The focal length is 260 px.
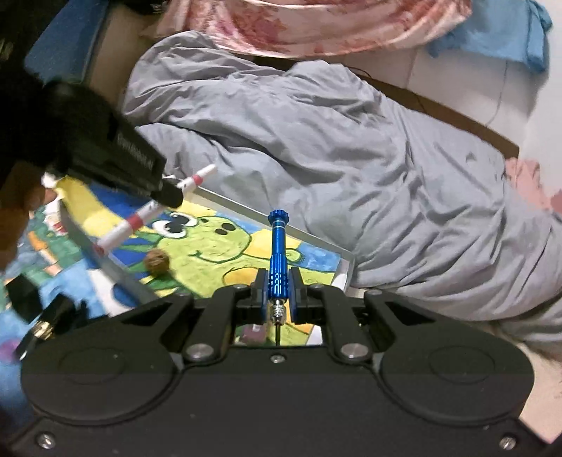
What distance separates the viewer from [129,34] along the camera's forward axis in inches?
34.02

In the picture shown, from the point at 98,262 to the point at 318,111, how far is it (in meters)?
0.473

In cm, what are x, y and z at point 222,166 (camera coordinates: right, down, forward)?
(-10.7, -9.4, 47.9)

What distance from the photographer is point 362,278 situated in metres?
0.354

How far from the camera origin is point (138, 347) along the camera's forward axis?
0.170ft

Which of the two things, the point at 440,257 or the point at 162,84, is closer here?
the point at 440,257

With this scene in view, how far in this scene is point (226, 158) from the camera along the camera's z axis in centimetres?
48.7

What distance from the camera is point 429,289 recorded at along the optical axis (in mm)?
303

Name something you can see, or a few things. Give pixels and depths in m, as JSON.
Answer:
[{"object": "blue metal screwdriver", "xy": [278, 253], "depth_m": 0.153}, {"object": "marker", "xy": [141, 220], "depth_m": 0.168}, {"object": "brown walnut-like ball", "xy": [158, 259], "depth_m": 0.251}]

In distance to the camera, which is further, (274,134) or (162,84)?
(162,84)

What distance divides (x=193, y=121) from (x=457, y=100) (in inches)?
46.40

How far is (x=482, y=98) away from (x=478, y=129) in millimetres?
179

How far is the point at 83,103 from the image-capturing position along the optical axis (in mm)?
75

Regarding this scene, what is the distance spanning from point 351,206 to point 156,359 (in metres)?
0.368

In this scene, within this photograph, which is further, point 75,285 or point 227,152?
point 227,152

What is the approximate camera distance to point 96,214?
287 mm

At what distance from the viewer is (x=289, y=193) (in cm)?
43.9

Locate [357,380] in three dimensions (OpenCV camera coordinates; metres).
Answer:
(0.016, 0.035, 0.046)
